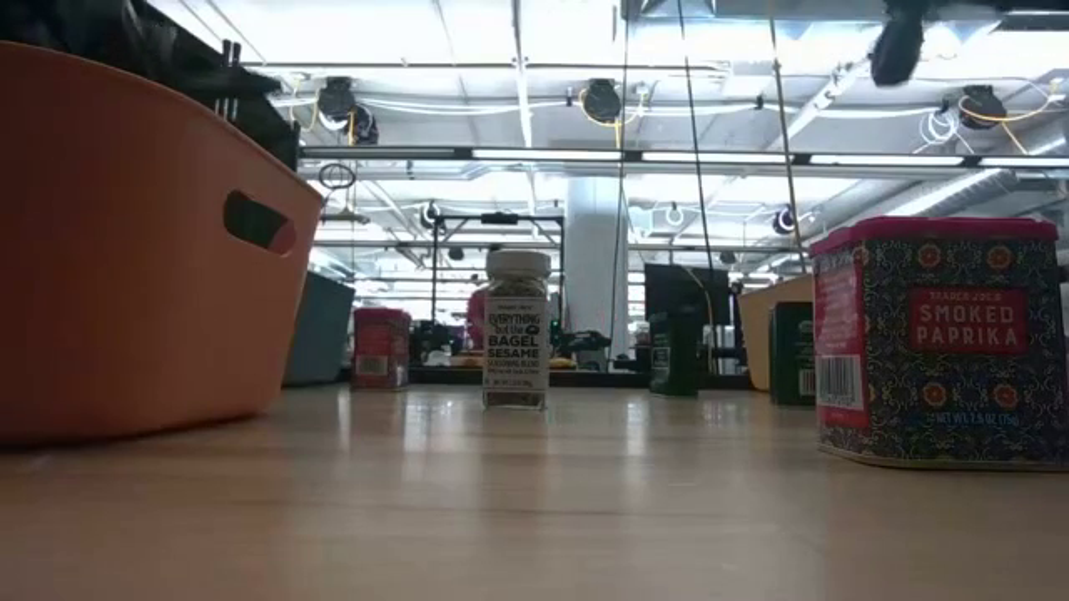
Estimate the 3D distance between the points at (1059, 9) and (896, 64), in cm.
10.4
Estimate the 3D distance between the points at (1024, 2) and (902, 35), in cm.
8.0
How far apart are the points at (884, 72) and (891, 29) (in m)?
0.06
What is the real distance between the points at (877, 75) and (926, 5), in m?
0.06
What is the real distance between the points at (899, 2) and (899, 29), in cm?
2.9
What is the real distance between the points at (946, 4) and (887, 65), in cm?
5.6
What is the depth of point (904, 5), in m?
0.45
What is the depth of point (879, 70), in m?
0.48
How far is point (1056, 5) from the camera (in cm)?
40.5
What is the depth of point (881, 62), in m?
0.47
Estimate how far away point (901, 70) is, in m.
0.47
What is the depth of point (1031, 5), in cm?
41.3
